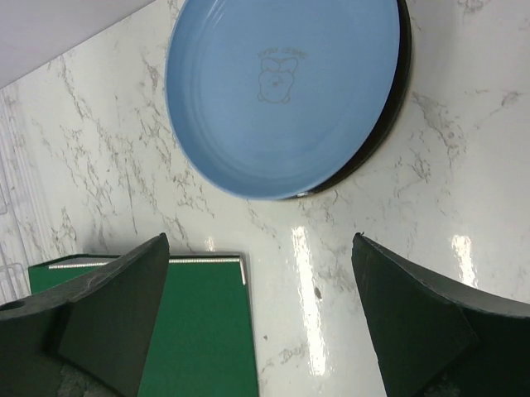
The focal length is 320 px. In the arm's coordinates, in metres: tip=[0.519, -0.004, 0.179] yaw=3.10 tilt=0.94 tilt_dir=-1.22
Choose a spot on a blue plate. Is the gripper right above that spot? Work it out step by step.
Blue plate: pixel (278, 84)
Where the gripper would land: (342, 218)
Offset right in the image: about -0.039 m
Offset up in the image: about 0.110 m
Image right, in the arm's axes = (cos(yaw), sin(yaw)) = (cos(3.10), sin(3.10)) = (-0.999, 0.042)
Image up, in the arm's axes = (-sin(yaw), cos(yaw)) = (-0.042, -0.999)
Move = offset right * image right + offset up * image up = -0.039 * (-0.999, 0.042) + 0.110 * (-0.042, -0.999) = (0.034, -0.112) m
Target = tip + move = (0.519, -0.004) + (0.034, -0.112) = (0.553, -0.116) m
Distance to move = sqrt(0.034^2 + (-0.112)^2) = 0.117 m
Lined up (within 0.02 m)? 0.117 >= 0.02, so no
